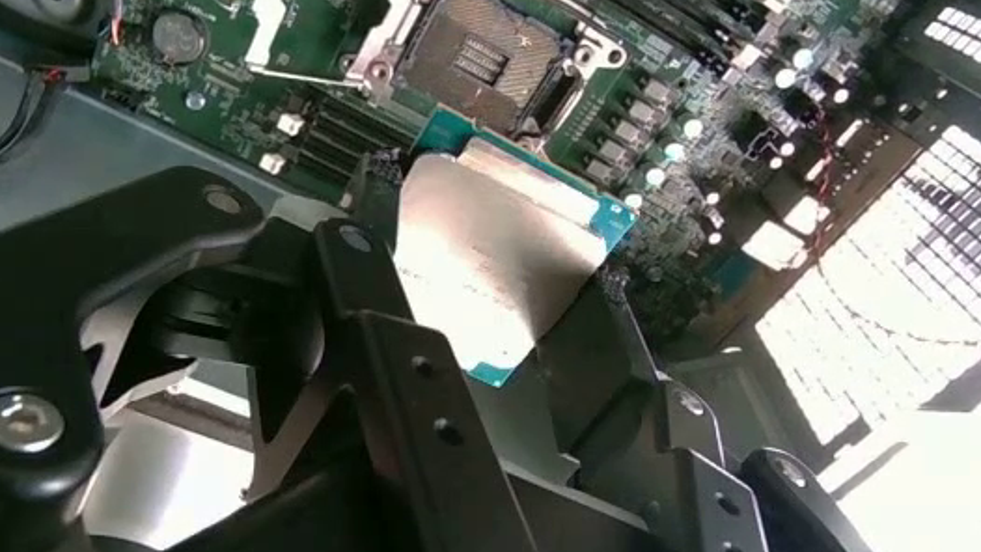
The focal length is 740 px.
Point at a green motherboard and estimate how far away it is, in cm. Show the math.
Location: (649, 15)
Edges: (103, 91), (849, 91)
Apparent span = 849 - 103 = 746 px
True span ~ 31.0 cm
Depth = focal length * true span / apparent span = 740 * 31.0 / 746 = 30.8 cm
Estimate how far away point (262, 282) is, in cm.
10.4
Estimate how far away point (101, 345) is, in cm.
8.4
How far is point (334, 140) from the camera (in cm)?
32.4
